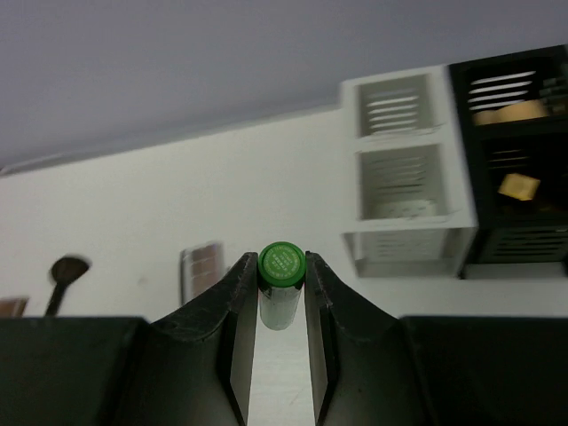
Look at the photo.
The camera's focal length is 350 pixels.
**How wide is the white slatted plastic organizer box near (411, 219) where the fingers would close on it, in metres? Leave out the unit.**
0.10

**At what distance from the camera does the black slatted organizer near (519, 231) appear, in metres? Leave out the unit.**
0.28

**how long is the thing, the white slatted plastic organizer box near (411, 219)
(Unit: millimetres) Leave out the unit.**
222

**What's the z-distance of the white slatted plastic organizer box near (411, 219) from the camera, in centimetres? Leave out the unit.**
29

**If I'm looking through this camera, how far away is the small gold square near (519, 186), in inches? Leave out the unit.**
12

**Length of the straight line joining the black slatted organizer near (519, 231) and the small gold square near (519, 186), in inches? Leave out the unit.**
2

